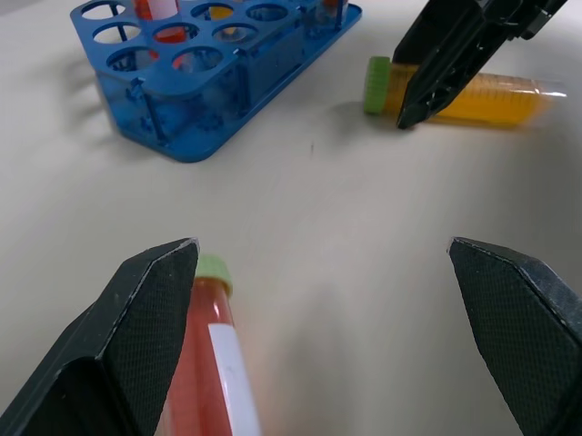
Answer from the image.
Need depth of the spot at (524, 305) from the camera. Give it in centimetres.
Estimated at 6.9 cm.
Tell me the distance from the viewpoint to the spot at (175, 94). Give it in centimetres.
The spot at (175, 94) sits about 18.0 cm away.
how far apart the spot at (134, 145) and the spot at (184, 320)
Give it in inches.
~6.6 in
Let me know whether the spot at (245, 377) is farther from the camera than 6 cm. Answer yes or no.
Yes
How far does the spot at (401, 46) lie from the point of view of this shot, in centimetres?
It's 23.1 cm away.
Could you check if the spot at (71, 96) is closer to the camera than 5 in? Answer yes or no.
No
